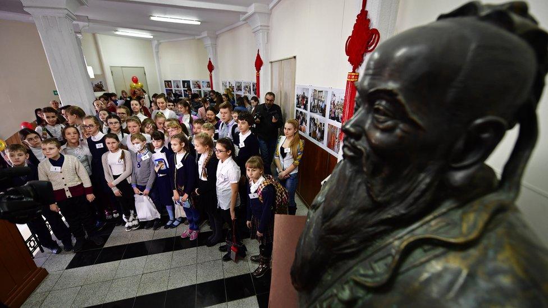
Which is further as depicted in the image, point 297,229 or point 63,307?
point 63,307

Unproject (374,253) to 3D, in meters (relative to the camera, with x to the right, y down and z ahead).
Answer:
(0.29, 0.29, 0.64)

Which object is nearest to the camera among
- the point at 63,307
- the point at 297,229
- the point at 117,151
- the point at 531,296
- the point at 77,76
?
the point at 531,296

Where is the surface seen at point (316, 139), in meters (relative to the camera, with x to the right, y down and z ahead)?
(0.64, -0.22, 3.36)

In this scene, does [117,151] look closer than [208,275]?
No

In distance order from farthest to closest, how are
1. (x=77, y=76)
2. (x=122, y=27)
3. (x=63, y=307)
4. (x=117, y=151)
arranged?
(x=122, y=27), (x=77, y=76), (x=117, y=151), (x=63, y=307)

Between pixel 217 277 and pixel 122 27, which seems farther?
pixel 122 27

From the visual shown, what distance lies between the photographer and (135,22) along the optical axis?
7008mm

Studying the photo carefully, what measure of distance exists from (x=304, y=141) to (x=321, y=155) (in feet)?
1.33

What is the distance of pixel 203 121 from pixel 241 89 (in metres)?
4.08

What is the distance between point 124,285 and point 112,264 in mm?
461

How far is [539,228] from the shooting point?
2.73 feet

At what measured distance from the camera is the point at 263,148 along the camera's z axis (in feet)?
14.2

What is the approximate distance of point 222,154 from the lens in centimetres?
244

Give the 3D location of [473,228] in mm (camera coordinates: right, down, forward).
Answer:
(454, 169, 506)

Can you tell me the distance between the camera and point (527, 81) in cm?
49

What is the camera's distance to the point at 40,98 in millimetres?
6848

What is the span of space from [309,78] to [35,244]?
4.37 m

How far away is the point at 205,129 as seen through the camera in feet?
10.6

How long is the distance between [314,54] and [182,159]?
2299 mm

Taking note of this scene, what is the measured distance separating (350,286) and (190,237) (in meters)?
2.83

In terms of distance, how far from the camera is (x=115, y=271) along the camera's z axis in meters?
2.54

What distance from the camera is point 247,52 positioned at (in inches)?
254
